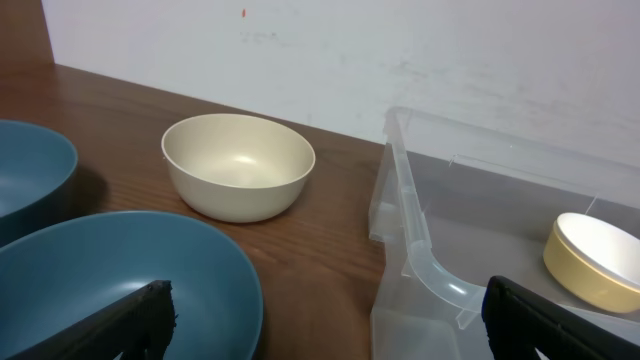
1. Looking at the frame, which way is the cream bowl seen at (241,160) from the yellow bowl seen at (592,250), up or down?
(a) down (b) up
b
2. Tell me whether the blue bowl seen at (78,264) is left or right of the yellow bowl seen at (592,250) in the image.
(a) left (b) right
a
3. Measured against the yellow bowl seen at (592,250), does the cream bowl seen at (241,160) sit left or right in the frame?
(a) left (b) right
a
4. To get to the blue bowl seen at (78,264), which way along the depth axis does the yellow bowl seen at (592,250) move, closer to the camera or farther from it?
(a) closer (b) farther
a
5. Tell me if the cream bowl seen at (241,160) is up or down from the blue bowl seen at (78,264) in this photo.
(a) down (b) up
b
